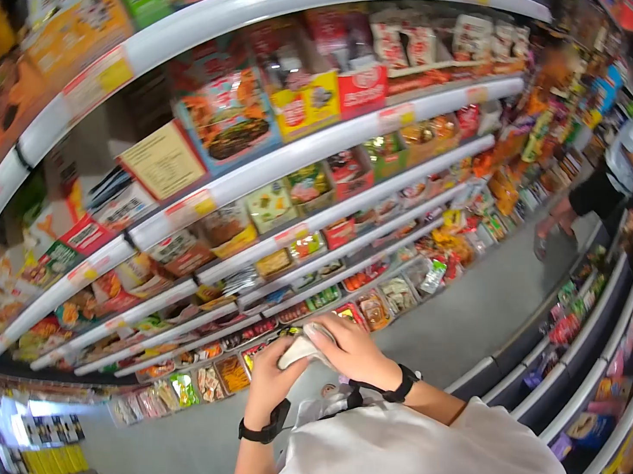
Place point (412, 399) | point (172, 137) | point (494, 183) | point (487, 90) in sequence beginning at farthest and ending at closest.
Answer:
point (494, 183), point (487, 90), point (412, 399), point (172, 137)

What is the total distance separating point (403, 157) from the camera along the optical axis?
1.714 ft

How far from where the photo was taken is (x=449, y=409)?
30.0 centimetres

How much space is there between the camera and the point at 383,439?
245mm

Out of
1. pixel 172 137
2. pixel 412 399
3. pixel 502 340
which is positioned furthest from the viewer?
pixel 502 340

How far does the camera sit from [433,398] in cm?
31.2

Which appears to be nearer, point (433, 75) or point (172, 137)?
point (172, 137)

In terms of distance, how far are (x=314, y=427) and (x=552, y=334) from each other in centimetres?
124.8

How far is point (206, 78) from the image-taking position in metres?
0.259

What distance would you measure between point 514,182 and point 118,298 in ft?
6.584

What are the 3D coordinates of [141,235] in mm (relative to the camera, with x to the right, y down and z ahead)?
(-254, -3, 325)

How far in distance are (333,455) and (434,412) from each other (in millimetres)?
168

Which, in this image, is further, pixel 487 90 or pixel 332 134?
pixel 487 90

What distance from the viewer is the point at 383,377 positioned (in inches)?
12.56

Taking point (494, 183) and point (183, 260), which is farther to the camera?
point (494, 183)

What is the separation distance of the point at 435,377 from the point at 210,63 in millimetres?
1489

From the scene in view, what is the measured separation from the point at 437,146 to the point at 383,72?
32.9 centimetres

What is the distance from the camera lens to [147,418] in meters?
1.029

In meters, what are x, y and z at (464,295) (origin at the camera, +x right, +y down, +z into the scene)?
(0.830, 0.320, 1.289)

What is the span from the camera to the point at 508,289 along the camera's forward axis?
127.1cm

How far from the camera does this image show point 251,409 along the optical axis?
30.3 centimetres

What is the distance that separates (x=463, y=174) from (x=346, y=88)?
0.657 m

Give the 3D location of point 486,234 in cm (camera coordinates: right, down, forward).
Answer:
(100.9, -2.1, 134.2)
